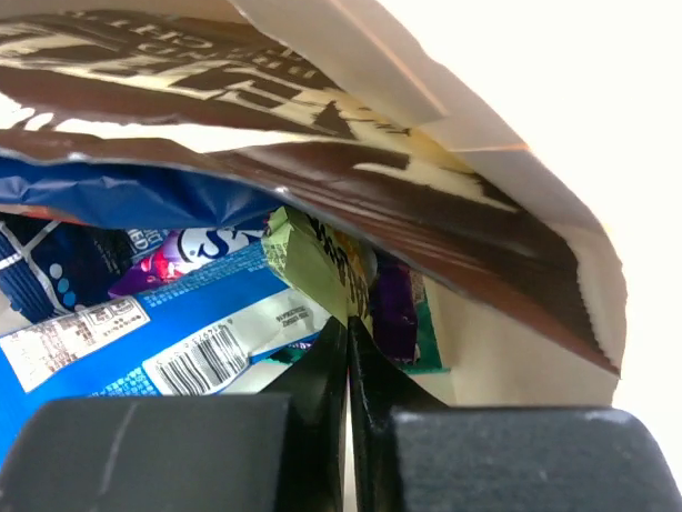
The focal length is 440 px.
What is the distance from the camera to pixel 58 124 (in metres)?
0.08

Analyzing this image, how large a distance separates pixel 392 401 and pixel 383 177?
40 mm

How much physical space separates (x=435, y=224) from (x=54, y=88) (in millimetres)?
75

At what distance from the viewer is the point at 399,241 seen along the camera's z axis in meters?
0.07

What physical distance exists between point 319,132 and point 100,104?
0.04m

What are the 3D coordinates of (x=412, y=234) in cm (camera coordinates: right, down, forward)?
(1.2, -0.4, 7.4)

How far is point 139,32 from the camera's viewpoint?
11.1 cm

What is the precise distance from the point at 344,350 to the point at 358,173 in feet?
0.18

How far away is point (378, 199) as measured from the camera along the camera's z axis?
74 mm

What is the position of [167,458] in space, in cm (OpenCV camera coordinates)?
(-1.3, 1.5, 3.1)

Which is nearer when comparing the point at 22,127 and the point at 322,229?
the point at 22,127

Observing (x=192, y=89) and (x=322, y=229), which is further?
(x=322, y=229)

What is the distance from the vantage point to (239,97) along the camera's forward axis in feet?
0.28

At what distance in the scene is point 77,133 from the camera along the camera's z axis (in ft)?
0.25

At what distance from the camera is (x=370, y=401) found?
0.08m

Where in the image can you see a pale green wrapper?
(308, 259)

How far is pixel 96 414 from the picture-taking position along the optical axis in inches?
1.34

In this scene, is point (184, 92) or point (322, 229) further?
point (322, 229)
